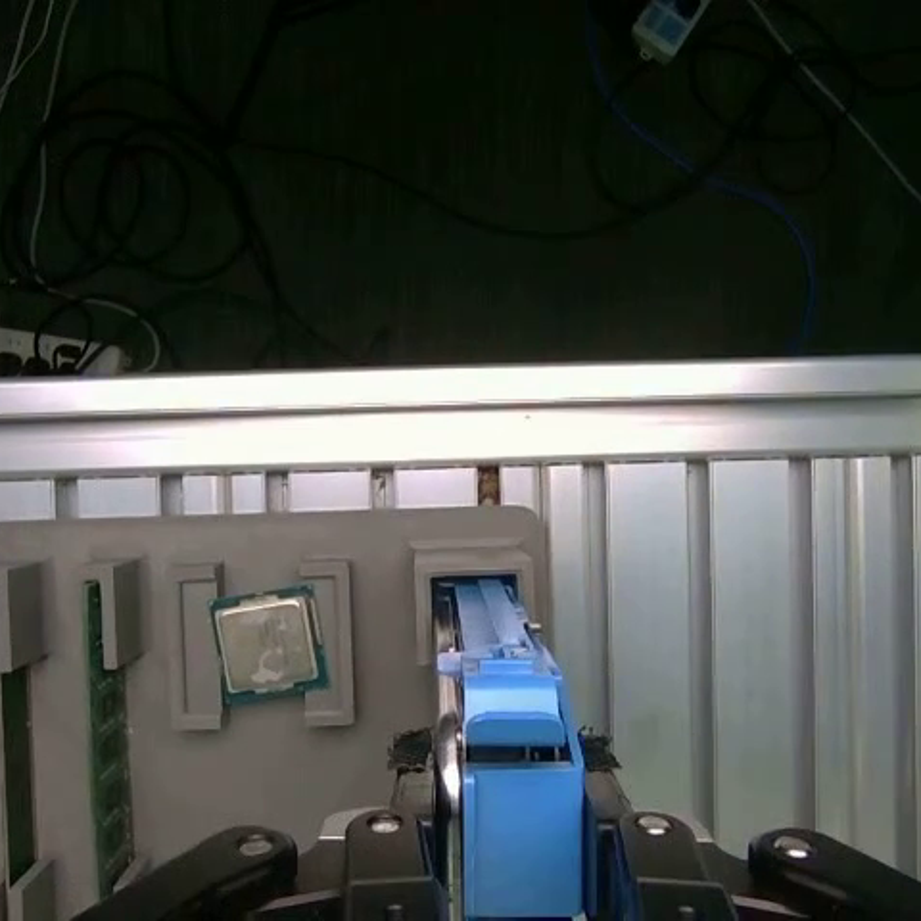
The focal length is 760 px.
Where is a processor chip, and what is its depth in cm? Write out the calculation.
Location: (267, 641)
Edge pixels: (216, 653), (319, 636)
Span in the image = sqrt((319 - 216)**2 + (653 - 636)**2) = 104 px
True span ~ 3.6 cm
Distance = focal length * true span / span in the image = 760 * 3.6 / 104 = 26.3 cm
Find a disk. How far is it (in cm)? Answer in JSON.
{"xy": [486, 618], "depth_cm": 19.2}
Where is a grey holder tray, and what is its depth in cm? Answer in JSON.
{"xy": [62, 547], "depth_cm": 27.2}
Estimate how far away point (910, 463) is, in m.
0.290
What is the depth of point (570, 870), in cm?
12.6
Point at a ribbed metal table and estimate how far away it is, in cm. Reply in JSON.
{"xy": [795, 578], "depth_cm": 29.0}
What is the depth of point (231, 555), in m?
0.273
